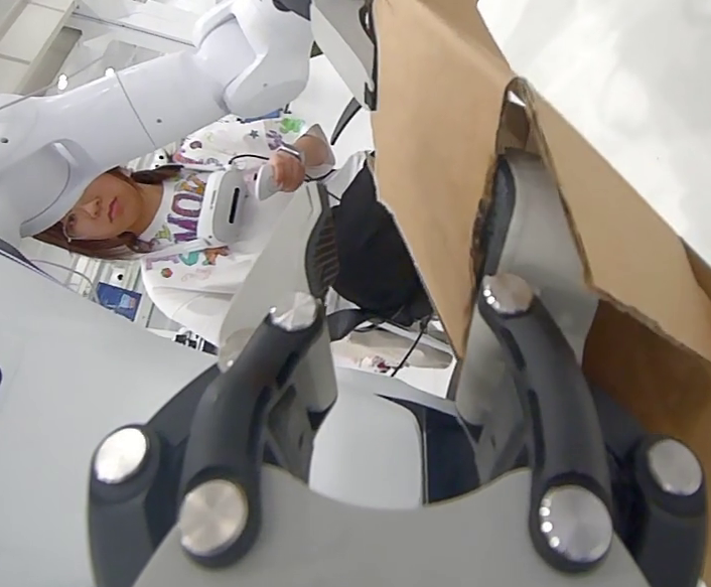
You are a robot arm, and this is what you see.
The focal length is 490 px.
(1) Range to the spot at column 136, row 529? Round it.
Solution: about 7 cm
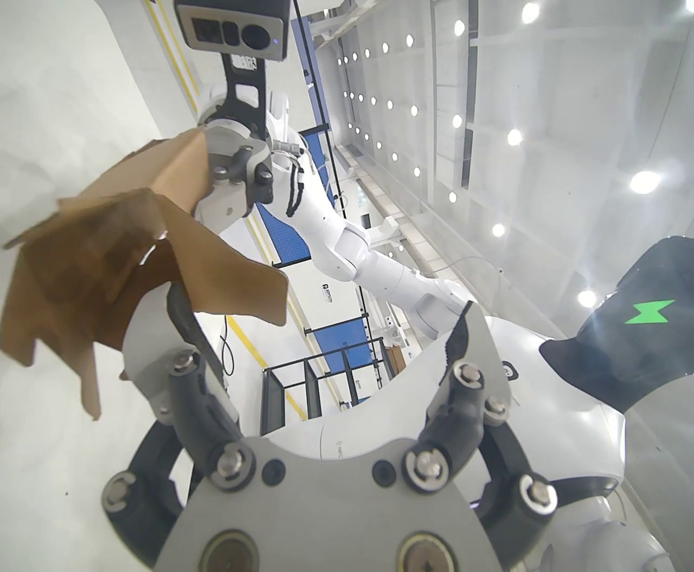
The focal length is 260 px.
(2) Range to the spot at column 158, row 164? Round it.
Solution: about 12 cm
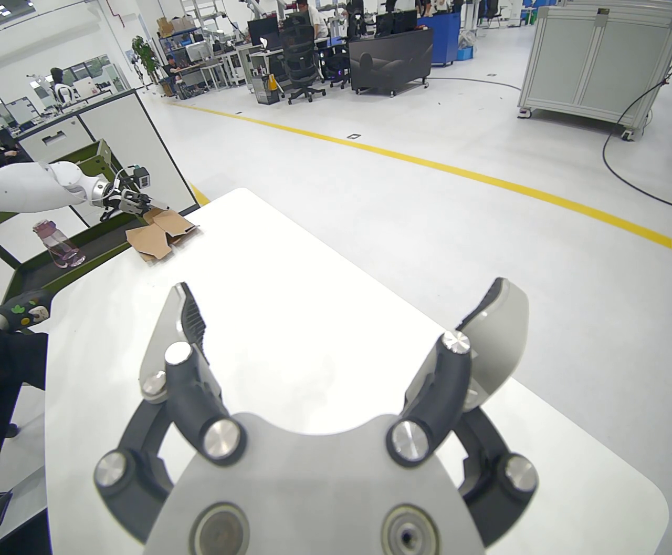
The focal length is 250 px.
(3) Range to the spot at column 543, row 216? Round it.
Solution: about 134 cm
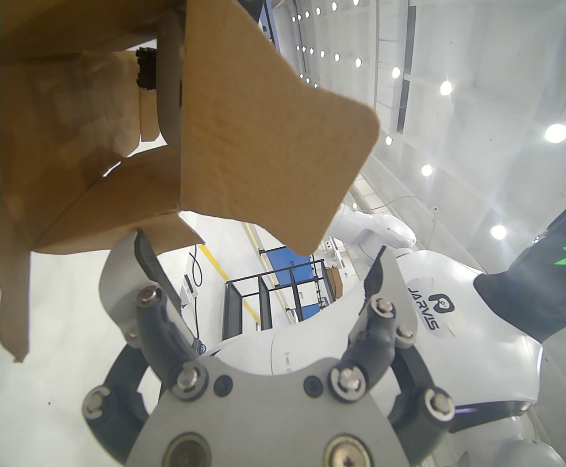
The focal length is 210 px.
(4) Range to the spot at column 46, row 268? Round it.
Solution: about 21 cm
